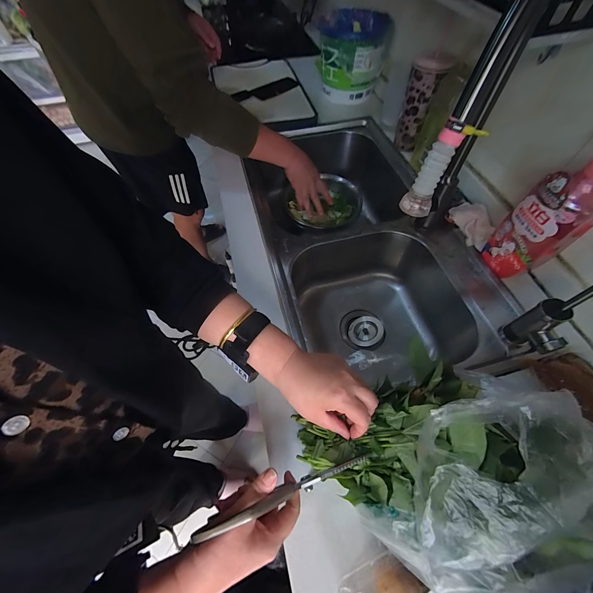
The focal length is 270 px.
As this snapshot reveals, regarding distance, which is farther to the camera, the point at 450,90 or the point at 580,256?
the point at 450,90

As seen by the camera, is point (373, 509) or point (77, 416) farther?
point (373, 509)

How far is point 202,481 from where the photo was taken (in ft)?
2.823

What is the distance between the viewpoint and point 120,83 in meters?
0.629

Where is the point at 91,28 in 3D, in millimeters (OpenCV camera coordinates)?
(-384, -501, 512)

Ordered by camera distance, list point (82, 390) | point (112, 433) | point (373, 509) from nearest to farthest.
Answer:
point (82, 390), point (112, 433), point (373, 509)

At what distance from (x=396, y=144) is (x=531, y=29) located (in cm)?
45.7

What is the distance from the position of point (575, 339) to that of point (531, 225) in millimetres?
220

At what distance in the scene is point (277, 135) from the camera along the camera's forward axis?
652 mm

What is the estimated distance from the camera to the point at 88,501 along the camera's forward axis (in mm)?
185

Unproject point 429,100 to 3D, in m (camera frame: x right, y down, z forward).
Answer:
(0.314, -0.463, 0.647)

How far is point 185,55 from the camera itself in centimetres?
48.9

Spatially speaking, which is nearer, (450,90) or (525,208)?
(525,208)

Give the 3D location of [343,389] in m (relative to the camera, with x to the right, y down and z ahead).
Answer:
(0.054, 0.107, 0.314)

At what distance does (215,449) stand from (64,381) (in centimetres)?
114.8

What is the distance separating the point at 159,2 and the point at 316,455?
0.748 m

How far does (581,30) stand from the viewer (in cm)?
36.6

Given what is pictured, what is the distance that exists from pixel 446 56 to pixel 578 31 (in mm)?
312

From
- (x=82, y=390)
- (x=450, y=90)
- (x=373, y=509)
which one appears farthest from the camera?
(x=450, y=90)

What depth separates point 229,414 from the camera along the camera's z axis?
3.435 ft

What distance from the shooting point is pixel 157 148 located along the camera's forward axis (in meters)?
0.818

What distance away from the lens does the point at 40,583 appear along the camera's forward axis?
6.56 inches

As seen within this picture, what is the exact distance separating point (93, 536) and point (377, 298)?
0.653 m
